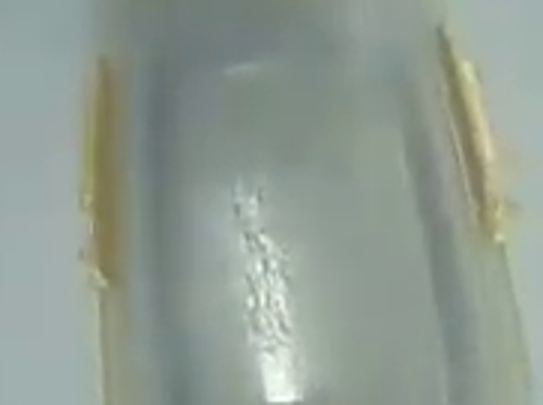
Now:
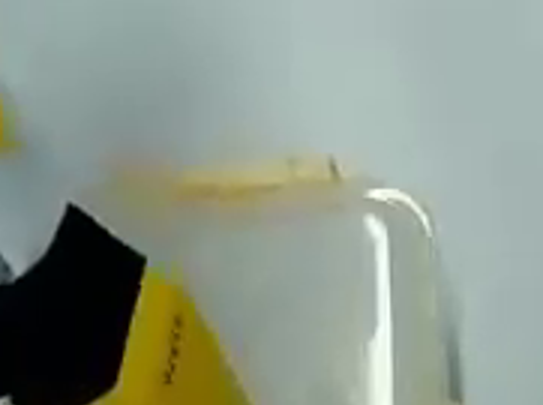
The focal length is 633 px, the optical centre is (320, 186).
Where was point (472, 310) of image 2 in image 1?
[424, 82]
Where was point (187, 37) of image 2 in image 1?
out of view
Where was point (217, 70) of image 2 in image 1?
out of view
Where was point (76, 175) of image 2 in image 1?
[62, 10]
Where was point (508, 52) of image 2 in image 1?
out of view
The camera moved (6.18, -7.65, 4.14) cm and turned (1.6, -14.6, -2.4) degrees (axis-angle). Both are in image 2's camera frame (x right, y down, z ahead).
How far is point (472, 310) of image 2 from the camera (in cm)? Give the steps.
Match in image 1: (424, 82)
Lens distortion: small
With the camera's turn undone = (424, 82) rotated by (-1.6, 14.6, 2.4) degrees = (604, 101)
Parallax in y = 101 - 310 = -209 px
Pixels from centre = 101 - 186 = -85 px
Depth = (focal length * move down - pixels from centre * move ahead) / parallax = (633 * (-7.65) - (-85) * 4.14) / (-209) = (-4842.45 - (-351.9)) / (-209) = -4490.55 / (-209) = 21.5 cm
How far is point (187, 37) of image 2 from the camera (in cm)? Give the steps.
Match in image 1: out of view, so can't triangulate
Depth ~ 28.6 cm
